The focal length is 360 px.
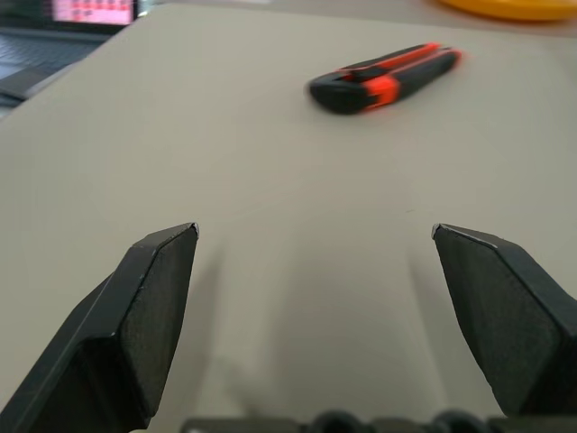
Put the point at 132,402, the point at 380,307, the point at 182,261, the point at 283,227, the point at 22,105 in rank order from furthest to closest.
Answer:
the point at 22,105
the point at 283,227
the point at 380,307
the point at 182,261
the point at 132,402

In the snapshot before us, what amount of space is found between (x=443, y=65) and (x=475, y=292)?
216 mm

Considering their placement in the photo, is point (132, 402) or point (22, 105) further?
point (22, 105)

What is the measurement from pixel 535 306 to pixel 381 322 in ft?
0.193

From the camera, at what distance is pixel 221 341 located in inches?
4.38

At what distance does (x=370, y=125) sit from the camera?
203 mm

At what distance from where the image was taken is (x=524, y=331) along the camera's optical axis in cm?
6.5

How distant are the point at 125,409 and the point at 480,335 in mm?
75

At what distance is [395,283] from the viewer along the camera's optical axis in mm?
127

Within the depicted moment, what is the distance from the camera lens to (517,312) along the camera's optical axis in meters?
0.067

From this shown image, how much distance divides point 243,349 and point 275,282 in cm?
2.6

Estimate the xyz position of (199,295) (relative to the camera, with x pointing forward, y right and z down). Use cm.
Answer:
(12.2, -3.0, 2.6)

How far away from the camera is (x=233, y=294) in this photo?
123 mm

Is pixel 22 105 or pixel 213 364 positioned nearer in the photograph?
pixel 213 364

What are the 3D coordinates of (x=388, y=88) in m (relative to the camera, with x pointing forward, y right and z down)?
(0.208, 0.059, -0.076)

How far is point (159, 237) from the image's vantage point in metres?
0.084

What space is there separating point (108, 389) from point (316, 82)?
185 mm

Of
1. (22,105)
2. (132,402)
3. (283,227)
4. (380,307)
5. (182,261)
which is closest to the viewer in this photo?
(132,402)

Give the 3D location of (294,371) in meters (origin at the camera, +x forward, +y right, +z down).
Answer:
(0.106, 0.002, 0.046)

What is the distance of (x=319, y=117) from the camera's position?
0.677 ft

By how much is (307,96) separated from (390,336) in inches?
6.24

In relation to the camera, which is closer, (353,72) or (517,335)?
(517,335)

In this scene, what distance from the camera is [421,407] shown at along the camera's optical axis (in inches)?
3.88
